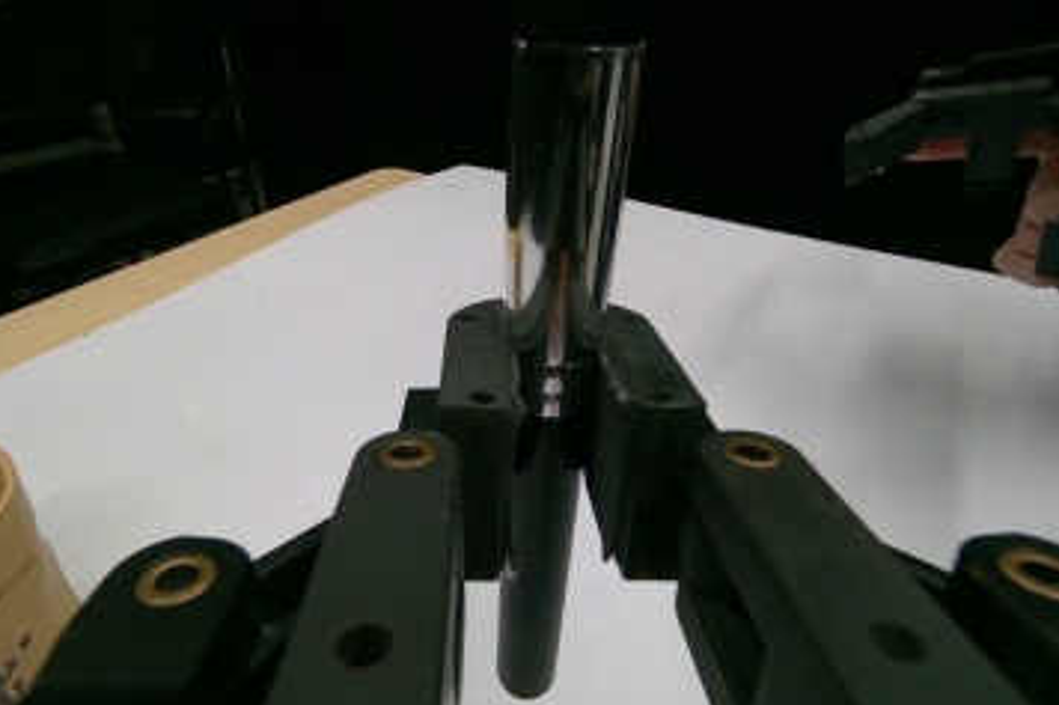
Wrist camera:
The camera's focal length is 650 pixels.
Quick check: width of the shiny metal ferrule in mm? 14 millimetres.
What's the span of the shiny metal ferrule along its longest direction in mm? 50 millimetres.
